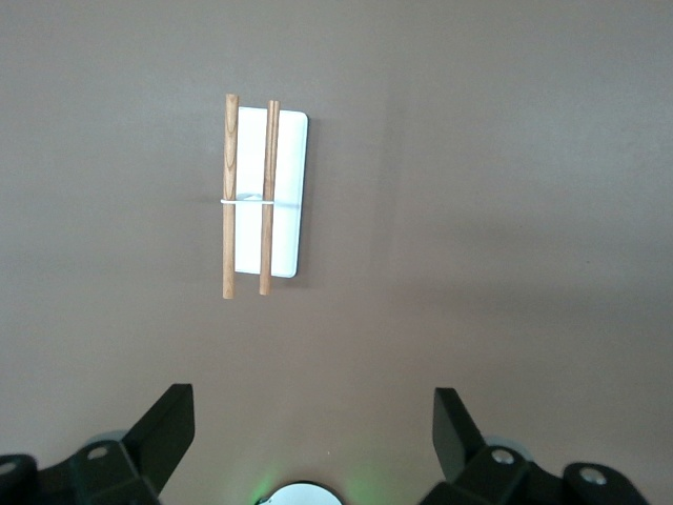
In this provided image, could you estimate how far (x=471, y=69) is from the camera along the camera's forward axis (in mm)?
547

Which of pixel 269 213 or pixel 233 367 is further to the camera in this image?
pixel 233 367

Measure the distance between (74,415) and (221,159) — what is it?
52.2 centimetres

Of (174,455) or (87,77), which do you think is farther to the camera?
(87,77)

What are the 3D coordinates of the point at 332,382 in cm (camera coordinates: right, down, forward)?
(-1.1, 20.2, 65.7)

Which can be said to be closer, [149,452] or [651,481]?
[149,452]

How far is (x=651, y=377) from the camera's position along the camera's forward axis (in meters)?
0.616

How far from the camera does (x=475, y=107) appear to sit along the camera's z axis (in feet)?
1.827

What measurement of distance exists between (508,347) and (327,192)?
1.193ft

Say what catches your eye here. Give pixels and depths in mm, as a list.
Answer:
- rack (263, 205): 505 mm

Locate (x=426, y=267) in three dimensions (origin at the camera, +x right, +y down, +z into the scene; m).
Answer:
(0.129, 0.016, 0.608)

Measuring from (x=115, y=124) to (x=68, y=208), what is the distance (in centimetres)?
15.4

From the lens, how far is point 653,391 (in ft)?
2.035

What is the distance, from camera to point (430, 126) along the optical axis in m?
0.567

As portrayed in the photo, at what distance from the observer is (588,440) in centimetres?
64.5

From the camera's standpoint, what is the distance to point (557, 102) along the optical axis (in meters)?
0.547

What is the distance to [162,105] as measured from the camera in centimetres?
58.7

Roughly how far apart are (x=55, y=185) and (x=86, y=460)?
26.06 inches
